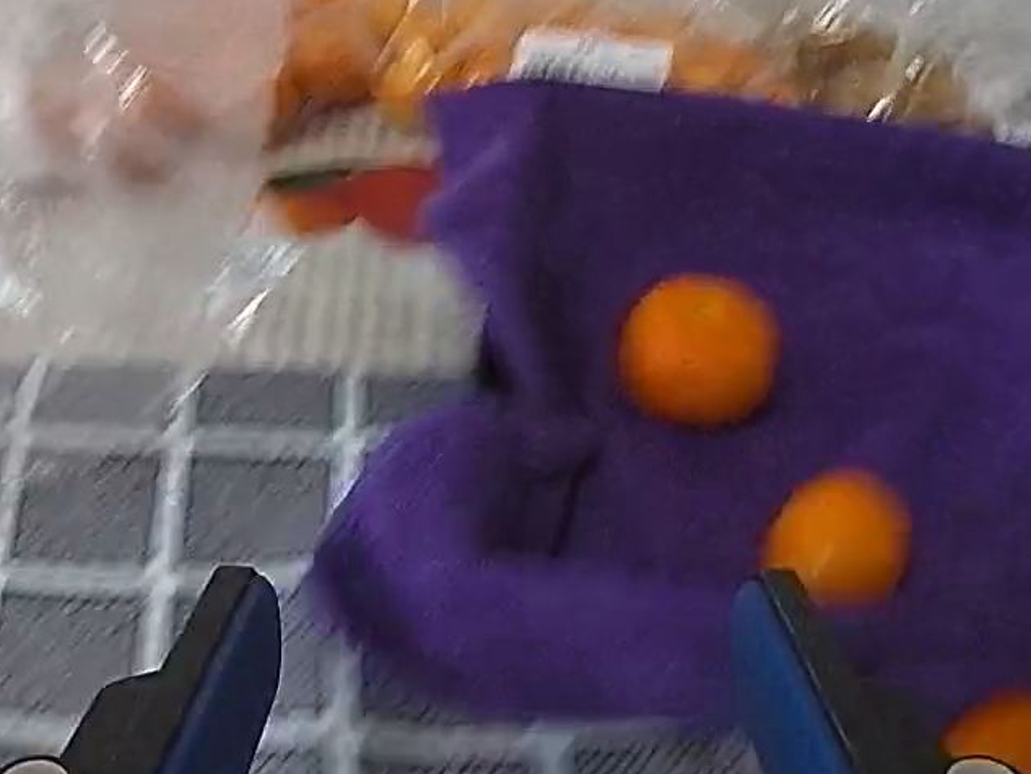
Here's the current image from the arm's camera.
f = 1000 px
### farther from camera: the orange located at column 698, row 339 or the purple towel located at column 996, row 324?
Looks like the purple towel.

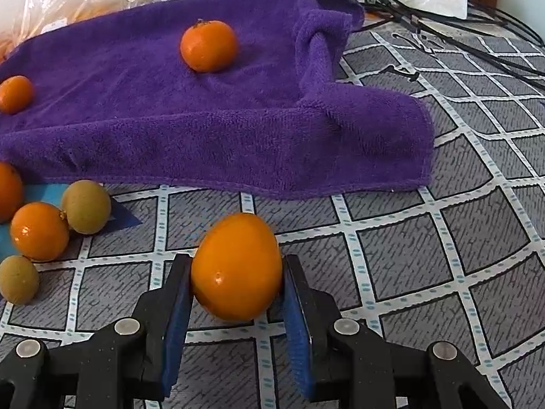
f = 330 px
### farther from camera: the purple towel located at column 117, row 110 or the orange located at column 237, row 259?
Looks like the purple towel.

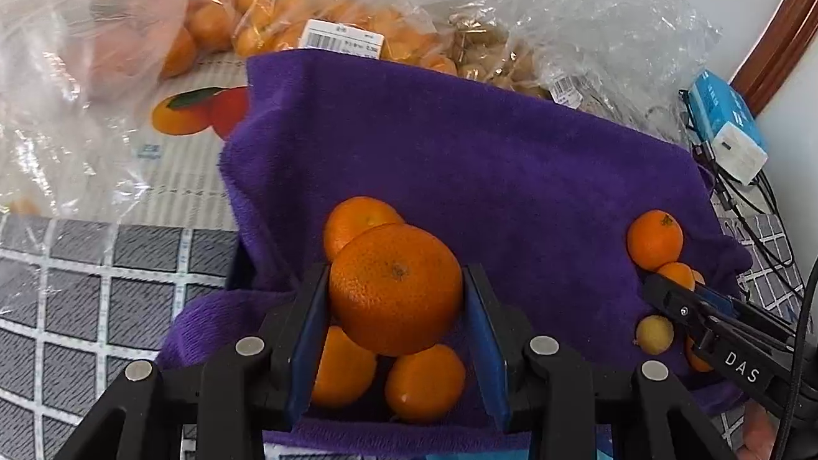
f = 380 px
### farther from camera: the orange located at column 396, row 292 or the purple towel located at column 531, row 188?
Looks like the purple towel.

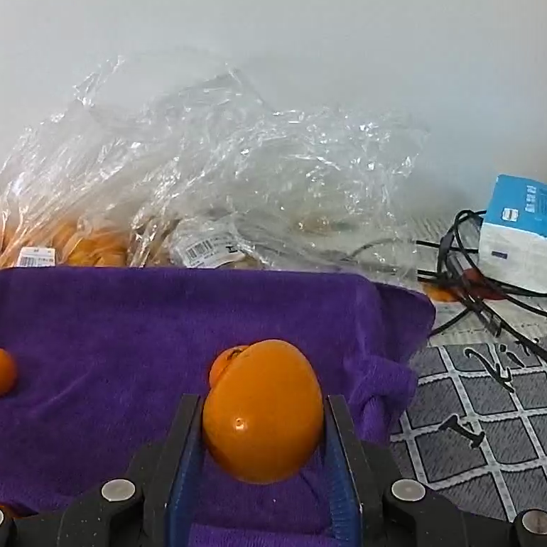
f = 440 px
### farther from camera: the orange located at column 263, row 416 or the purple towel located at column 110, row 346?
Looks like the purple towel.

